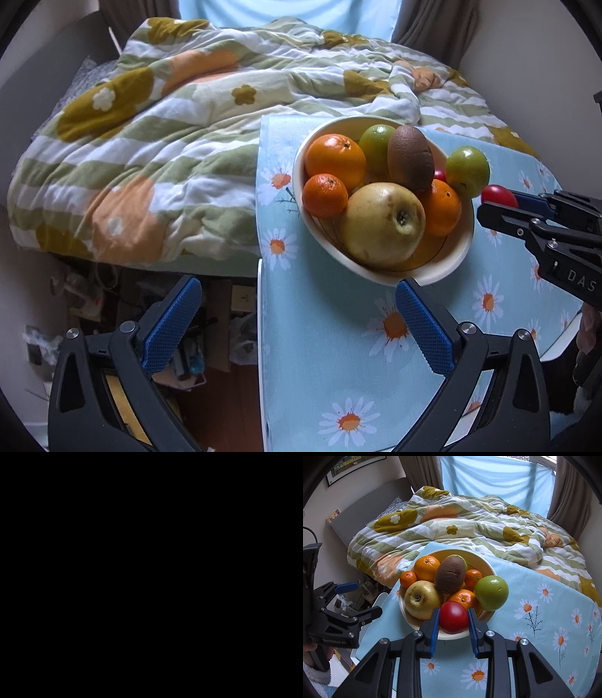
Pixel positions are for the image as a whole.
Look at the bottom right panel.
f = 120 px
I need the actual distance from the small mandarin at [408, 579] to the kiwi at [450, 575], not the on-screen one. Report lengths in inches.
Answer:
~3.5 inches.
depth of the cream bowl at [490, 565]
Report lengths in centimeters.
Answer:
~22.6 centimeters.
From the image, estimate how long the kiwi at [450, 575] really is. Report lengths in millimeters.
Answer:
~68 millimeters.
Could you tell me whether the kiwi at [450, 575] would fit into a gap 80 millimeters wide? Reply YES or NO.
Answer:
YES.
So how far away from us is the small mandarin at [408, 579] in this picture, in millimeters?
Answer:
~210 millimeters.
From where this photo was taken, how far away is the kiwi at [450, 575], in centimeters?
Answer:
~17.7 centimeters.
